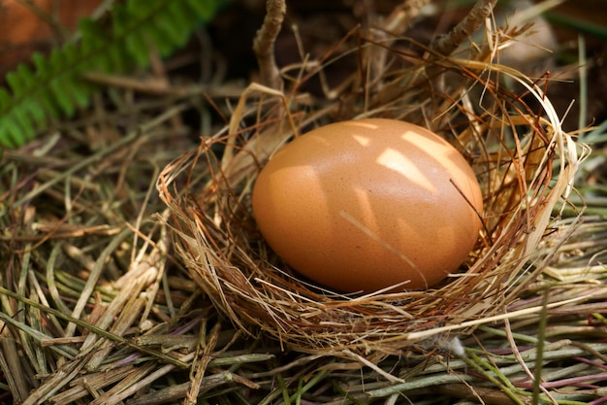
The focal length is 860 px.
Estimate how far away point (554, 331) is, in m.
0.218
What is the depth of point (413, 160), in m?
0.211
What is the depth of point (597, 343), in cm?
21.8
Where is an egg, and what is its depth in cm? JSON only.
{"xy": [368, 206], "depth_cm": 20.7}
